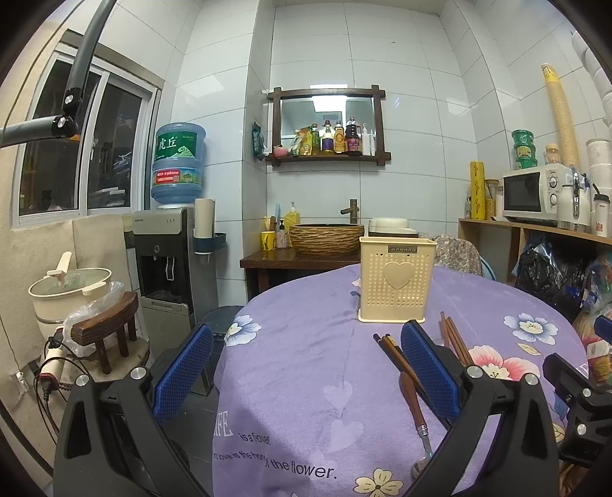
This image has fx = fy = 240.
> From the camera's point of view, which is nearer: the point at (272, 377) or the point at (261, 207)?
That would be the point at (272, 377).
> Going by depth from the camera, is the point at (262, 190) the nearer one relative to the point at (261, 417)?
no
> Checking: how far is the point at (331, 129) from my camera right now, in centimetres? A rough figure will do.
The camera is 127cm from the point at (331, 129).
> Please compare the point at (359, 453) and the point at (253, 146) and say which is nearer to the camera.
The point at (359, 453).
